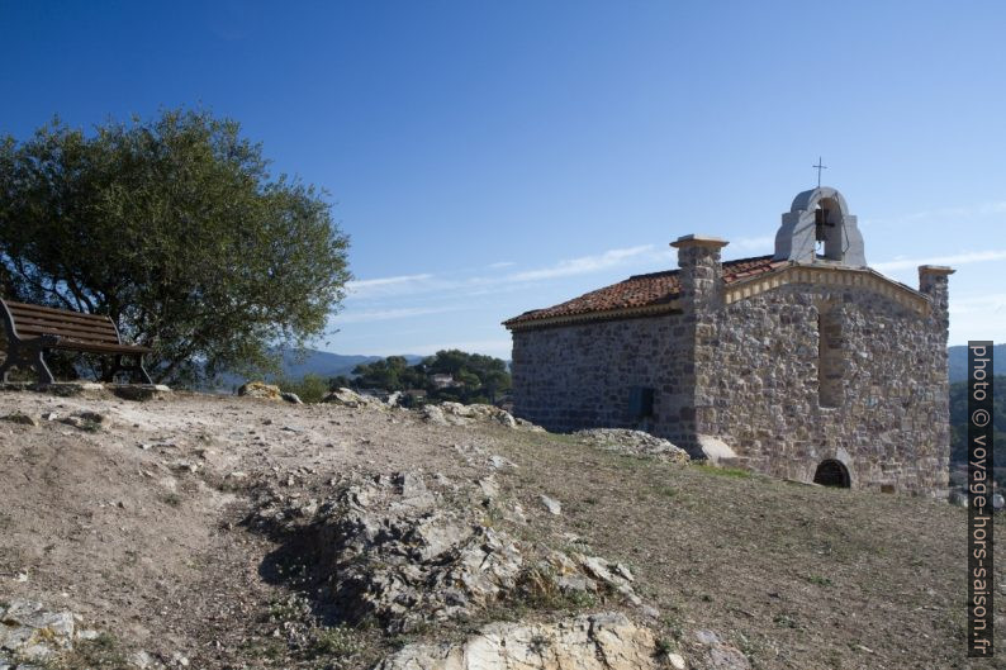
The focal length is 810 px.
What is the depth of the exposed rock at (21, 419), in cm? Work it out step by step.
Opposite edges: (0, 416), (37, 423)
Physical size ≈ 36.1 cm
Size in the image = √((37 − 0)² + (423 − 416)²) = 38 px
Depth = focal length × physical size / size in the image = 810 × 36.1 / 38 = 769.5 cm
